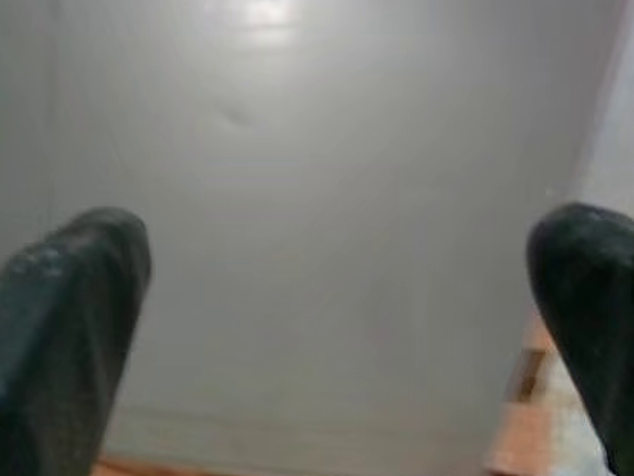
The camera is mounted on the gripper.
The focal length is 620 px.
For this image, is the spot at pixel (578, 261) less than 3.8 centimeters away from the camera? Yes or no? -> No.
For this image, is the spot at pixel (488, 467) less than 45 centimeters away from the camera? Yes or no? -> No.
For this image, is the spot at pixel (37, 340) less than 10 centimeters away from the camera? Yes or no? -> Yes.
